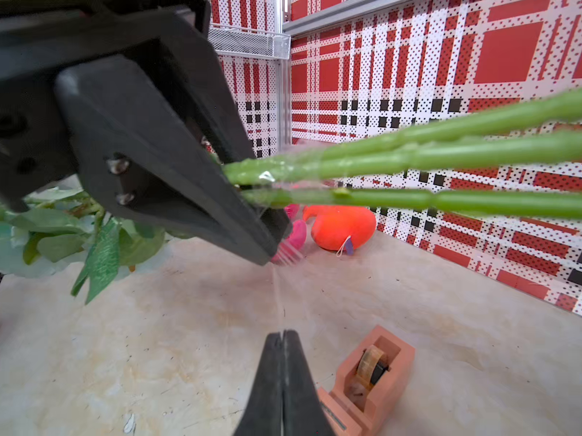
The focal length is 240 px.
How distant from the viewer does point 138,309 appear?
38.1 cm

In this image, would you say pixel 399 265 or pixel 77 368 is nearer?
pixel 77 368

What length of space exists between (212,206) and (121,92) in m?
0.042

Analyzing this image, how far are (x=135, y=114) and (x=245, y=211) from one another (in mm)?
45

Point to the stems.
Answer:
(419, 158)

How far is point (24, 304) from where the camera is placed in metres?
0.386

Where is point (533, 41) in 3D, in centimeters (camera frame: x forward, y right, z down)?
(36.7, 35.2, -23.9)

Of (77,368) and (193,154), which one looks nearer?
(193,154)

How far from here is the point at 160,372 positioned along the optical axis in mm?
292

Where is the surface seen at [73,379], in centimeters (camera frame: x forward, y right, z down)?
(28.2, -26.1, 18.0)

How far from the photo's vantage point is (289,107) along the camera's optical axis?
2.592 ft

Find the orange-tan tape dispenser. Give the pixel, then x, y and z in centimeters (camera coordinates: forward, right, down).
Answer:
(392, 350), at (26.8, 10.8, 13.2)

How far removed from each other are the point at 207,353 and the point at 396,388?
0.223 meters

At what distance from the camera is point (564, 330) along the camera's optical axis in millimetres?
358

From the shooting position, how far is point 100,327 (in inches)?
13.67

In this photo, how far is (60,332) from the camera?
339mm

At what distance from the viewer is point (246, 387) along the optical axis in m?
0.281

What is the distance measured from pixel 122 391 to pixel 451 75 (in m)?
0.668

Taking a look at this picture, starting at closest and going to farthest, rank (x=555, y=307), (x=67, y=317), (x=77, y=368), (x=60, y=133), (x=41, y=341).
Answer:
(x=60, y=133)
(x=77, y=368)
(x=41, y=341)
(x=67, y=317)
(x=555, y=307)
